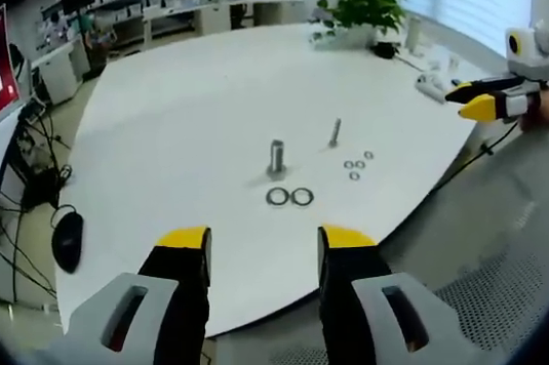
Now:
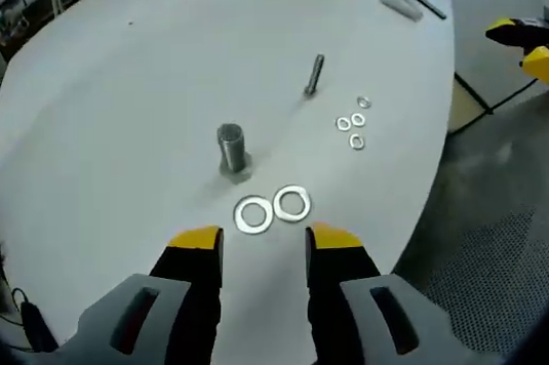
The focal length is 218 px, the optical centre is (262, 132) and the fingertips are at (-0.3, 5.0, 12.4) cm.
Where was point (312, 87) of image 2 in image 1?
[333, 140]
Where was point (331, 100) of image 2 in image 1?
[346, 150]
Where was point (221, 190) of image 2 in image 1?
[261, 182]
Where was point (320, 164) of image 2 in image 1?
[327, 182]
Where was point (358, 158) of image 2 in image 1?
[353, 185]
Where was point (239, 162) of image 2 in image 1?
[278, 166]
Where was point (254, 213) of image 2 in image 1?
[279, 197]
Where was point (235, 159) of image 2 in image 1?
[277, 162]
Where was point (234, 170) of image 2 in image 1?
[274, 171]
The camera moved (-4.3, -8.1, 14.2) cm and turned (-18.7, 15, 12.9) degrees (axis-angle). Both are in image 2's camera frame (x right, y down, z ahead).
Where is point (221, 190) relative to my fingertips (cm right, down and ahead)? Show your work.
Match in image 1: (261, 182)
Lens distortion: small
With the camera's turn undone = (261, 182) rotated by (18.7, -15, -12.9) degrees = (207, 116)
Shift in y = 116 - 190 = -74 px
Pixels from centre = 116 - 132 = -16 px
Depth = (focal length * move down - pixels from centre * move ahead) / shift = (218 * (-8.1) - (-16) * 14.2) / (-74) = (-1765.8 - (-227.2)) / (-74) = -1538.6 / (-74) = 20.8 cm
Right of the camera ~ -4.1 cm
Down from the camera ~ 5.7 cm
Offset = (right, down, depth) - fingertips = (-4.1, 5.7, 20.8) - (-0.3, 5.0, 12.4) = (-3.8, 0.7, 8.4) cm
Between the fingers? no
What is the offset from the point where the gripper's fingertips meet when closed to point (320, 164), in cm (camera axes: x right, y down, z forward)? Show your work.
Match in image 1: (327, 182)
Lens distortion: small
With the camera's turn undone = (327, 182) rotated by (18.7, -15, -12.9) degrees = (269, 101)
Shift in y = 101 - 164 = -63 px
Pixels from centre = 101 - 132 = -31 px
Depth = (focal length * move down - pixels from centre * move ahead) / shift = (218 * (-8.1) - (-31) * 14.2) / (-63) = (-1765.8 - (-440.2)) / (-63) = -1325.6 / (-63) = 21.0 cm
Right of the camera ~ 5.9 cm
Down from the camera ~ 3.2 cm
Offset = (right, down, depth) - fingertips = (5.9, 3.2, 21.0) - (-0.3, 5.0, 12.4) = (6.2, -1.8, 8.6) cm
Between the fingers? no
